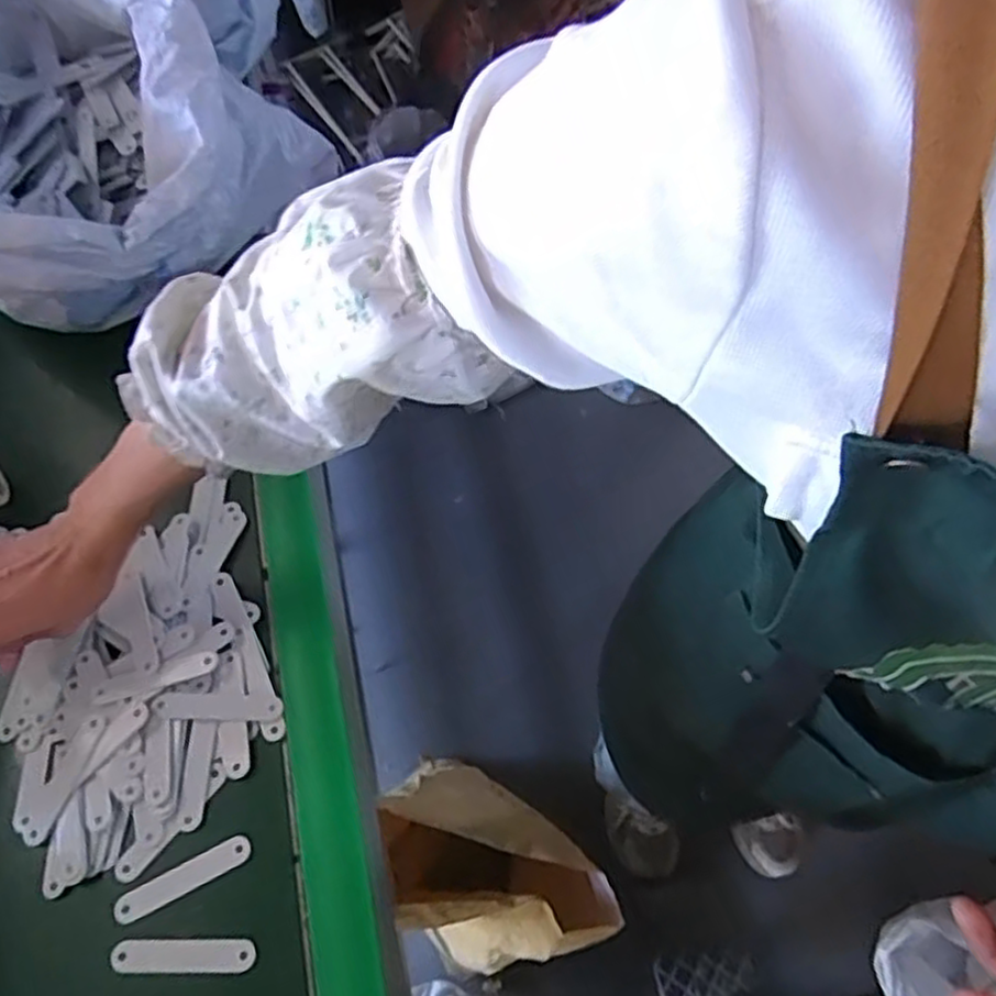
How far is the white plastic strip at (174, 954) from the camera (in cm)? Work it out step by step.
Edge pixels: (109, 956), (257, 956)
Physical size ≈ 9.1 cm
Size in pixels = 257 - 109 = 148 px
Focal length ≈ 770 px
Depth = focal length × physical size / size in pixels = 770 × 9.1 / 148 = 47.3 cm
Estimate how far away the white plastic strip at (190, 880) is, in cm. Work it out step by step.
Edge pixels: (114, 916), (250, 844)
Physical size ≈ 9.9 cm
Size in pixels = √((250 - 114)² + (916 - 844)²) = 154 px
Depth = focal length × physical size / size in pixels = 770 × 9.9 / 154 = 49.5 cm
